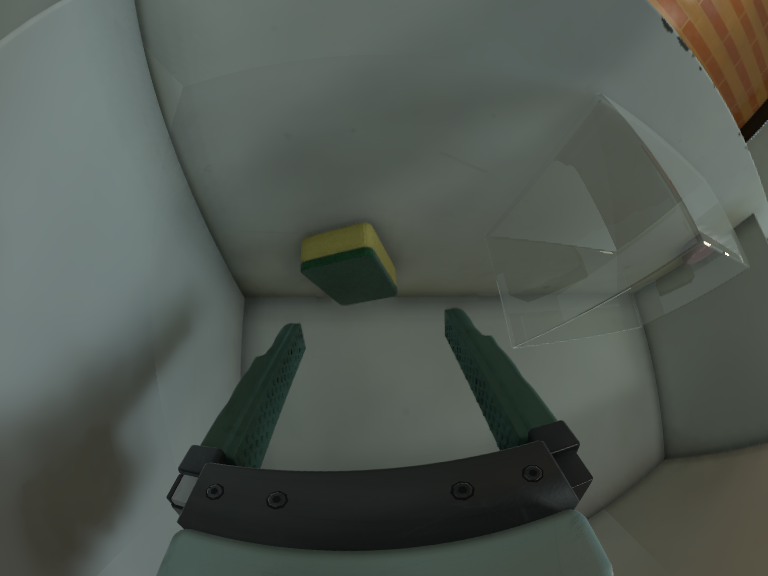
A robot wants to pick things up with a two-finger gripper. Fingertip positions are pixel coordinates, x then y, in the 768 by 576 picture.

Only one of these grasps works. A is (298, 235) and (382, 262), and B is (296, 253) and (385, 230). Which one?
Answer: B

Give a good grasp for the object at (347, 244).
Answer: [[298, 259], [394, 239]]

